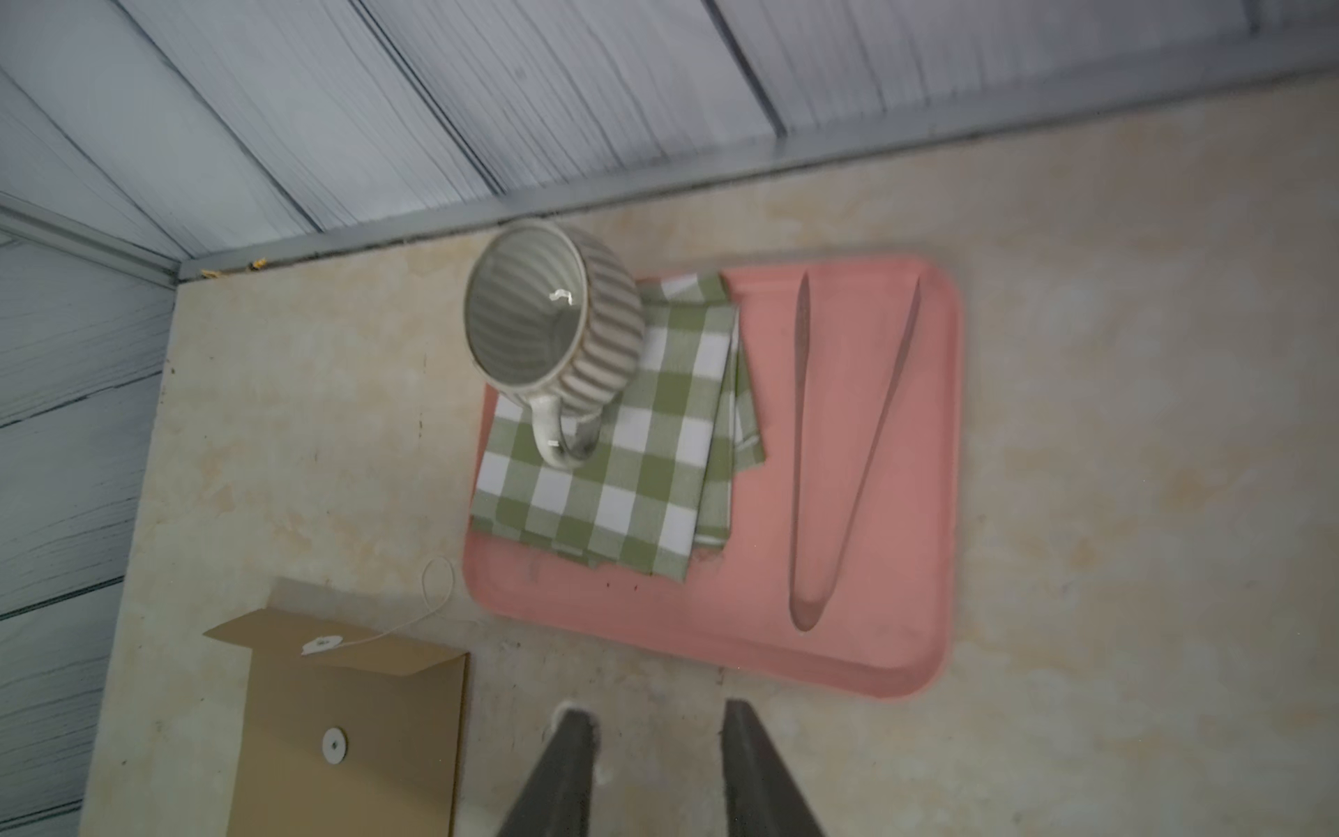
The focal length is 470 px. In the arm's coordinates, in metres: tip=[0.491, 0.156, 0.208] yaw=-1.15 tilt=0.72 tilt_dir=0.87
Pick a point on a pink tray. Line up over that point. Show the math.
Pink tray: pixel (723, 637)
Spot straight below the gripper: (780, 597)
Offset right in the picture ≈ -0.033 m
Offset up in the picture ≈ -0.022 m
Picture right, in the arm's axes = (cos(yaw), sin(yaw)) = (cos(-1.15), sin(-1.15)) = (0.408, -0.913)
Picture up, in the arm's axes = (-sin(yaw), cos(yaw)) = (0.913, 0.408)
Move = offset right × picture right + offset up × picture up = -0.033 × (0.408, -0.913) + (-0.022) × (0.913, 0.408) = (-0.034, 0.021) m
New position = tip + move = (0.491, 0.156) + (-0.034, 0.021) = (0.457, 0.177) m
Length of the move = √((-0.034)² + 0.021²) = 0.040 m
Already lined up (within 0.02 m)? 0.040 ≥ 0.02, so no
